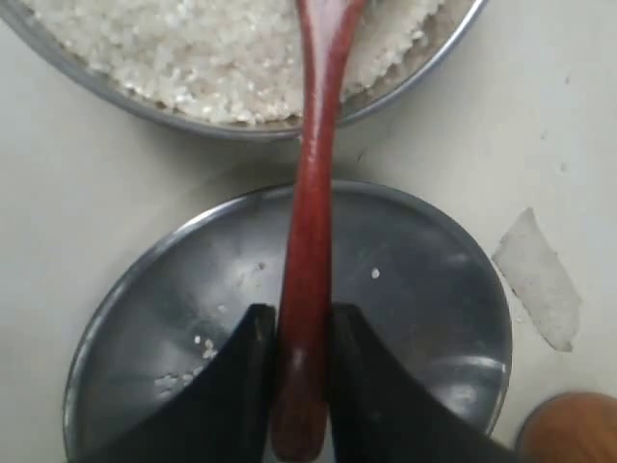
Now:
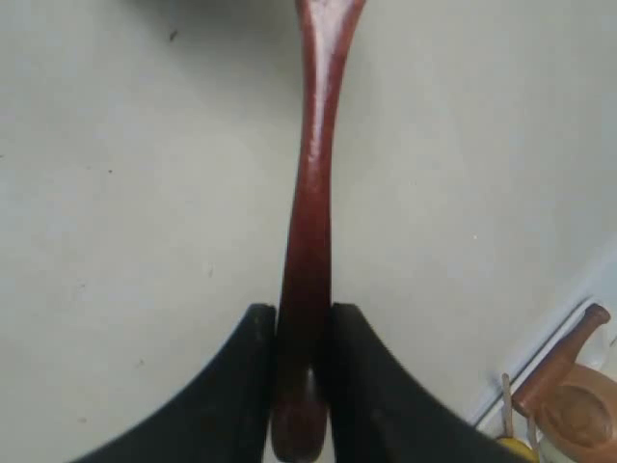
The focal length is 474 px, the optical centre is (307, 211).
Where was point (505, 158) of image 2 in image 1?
out of view
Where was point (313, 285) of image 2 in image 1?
moved
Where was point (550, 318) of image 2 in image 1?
out of view
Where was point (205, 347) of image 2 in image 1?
out of view
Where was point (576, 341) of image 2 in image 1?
out of view
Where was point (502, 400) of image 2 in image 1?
out of view
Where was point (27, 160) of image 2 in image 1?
out of view
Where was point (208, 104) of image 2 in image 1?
out of view
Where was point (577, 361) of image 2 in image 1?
out of view
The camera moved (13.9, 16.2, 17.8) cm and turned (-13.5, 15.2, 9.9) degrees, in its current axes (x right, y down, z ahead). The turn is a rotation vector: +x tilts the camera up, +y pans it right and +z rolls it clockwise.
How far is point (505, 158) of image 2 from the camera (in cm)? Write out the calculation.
Match in image 1: out of view, so can't triangulate
Depth by eye ~ 35.3 cm
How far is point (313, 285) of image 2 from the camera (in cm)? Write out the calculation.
Match in image 1: it moved, so can't triangulate
Depth by eye ~ 10.5 cm
